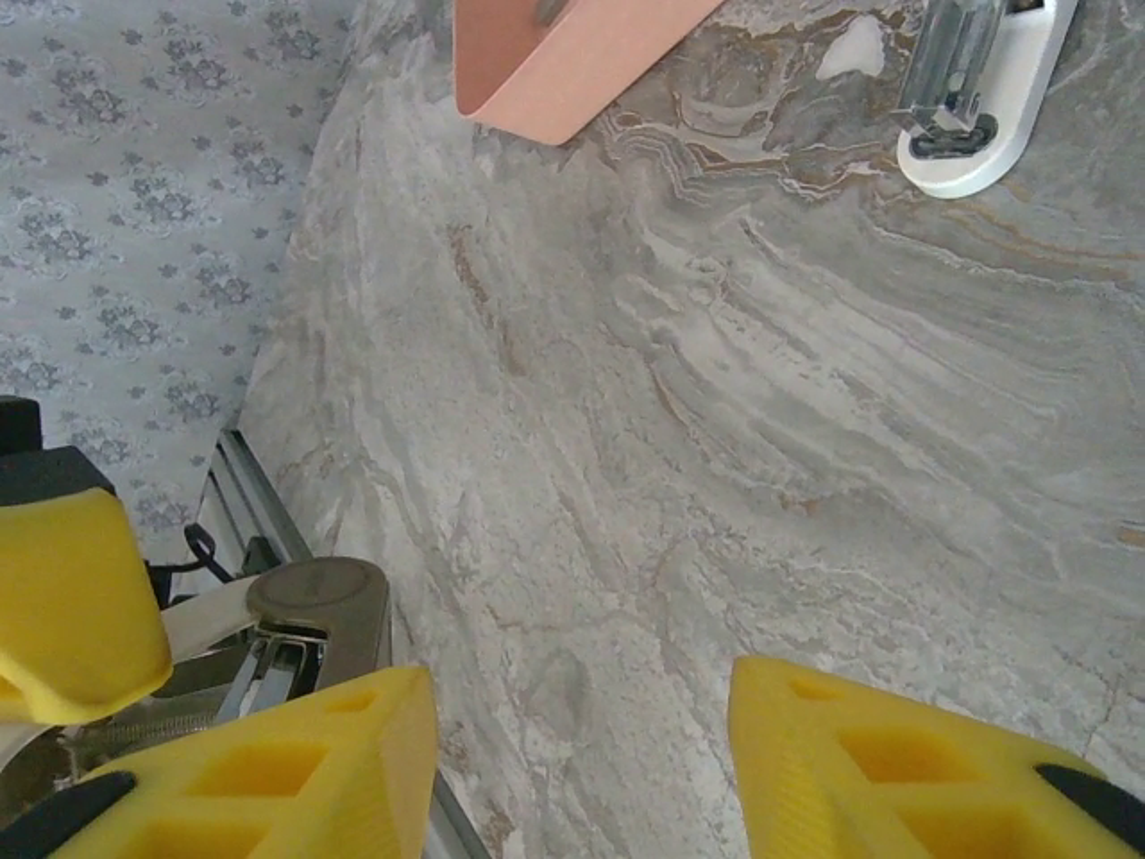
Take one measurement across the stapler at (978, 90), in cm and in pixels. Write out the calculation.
Actual span ≈ 2.9 cm
Endpoints: (909, 68), (1038, 109)
Span in pixels = sqrt((1038 - 909)^2 + (109 - 68)^2) = 135 px
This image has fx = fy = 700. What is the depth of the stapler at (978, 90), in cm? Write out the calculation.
Distance = focal length * actual span / span in pixels = 700 * 2.9 / 135 = 15.0 cm
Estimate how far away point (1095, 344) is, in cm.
13.8
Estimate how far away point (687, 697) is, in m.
0.200
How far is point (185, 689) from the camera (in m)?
0.124
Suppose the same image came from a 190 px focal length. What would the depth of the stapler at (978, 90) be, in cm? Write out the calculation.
Distance = focal length * actual span / span in pixels = 190 * 2.9 / 135 = 4.1 cm
